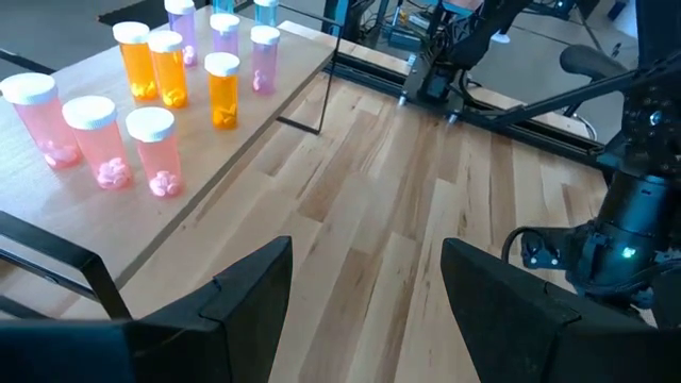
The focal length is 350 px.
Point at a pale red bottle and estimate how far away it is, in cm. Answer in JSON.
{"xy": [150, 121], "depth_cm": 20.9}
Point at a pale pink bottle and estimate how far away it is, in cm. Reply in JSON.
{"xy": [88, 111], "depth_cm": 20.3}
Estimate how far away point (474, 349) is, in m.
0.089
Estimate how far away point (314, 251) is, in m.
0.414
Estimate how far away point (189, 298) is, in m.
0.066
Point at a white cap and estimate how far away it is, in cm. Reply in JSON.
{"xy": [29, 88], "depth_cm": 20.7}
